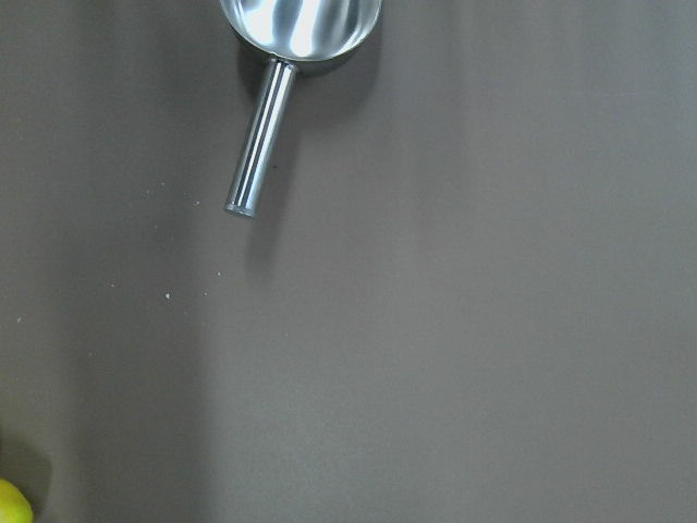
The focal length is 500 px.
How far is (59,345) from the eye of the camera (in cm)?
33.2

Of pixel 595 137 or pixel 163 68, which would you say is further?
pixel 595 137

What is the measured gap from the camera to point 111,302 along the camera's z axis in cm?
33.4

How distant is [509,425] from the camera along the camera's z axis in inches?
14.00

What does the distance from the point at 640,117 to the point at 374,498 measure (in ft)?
1.077

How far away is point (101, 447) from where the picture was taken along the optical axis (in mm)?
335

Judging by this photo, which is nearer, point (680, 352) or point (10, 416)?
point (10, 416)

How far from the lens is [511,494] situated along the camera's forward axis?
0.357 meters

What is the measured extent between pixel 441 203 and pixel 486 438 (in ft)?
0.552

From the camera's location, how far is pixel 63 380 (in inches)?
13.10

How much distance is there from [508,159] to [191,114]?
8.58 inches

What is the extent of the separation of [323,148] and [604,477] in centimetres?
30.8

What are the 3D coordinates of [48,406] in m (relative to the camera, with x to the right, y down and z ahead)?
(-0.199, 0.097, 0.332)

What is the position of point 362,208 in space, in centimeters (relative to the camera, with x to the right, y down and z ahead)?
(0.8, -3.5, 34.4)

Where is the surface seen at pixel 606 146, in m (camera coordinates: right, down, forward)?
(0.181, -0.080, 0.356)

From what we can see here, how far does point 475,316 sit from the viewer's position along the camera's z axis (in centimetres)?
35.2

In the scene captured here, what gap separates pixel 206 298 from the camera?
33.8 centimetres

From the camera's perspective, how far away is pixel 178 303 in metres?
0.337

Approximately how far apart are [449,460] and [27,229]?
12.75 inches

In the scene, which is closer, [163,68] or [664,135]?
[163,68]

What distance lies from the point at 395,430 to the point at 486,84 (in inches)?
9.77
